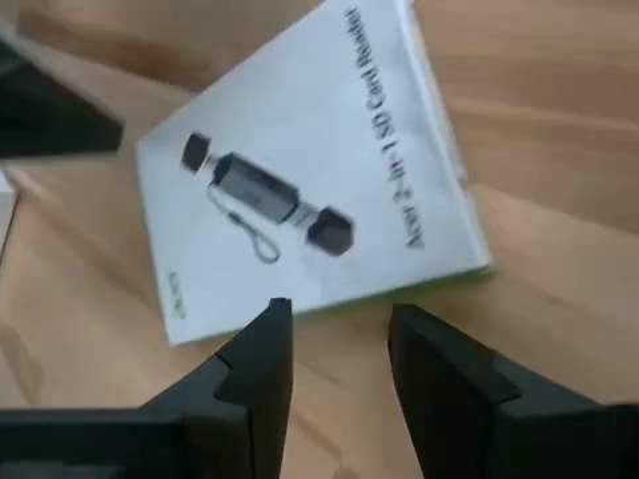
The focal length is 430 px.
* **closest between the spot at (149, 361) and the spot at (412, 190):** spot at (412, 190)
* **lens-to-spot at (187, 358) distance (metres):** 0.18
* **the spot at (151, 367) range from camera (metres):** 0.19
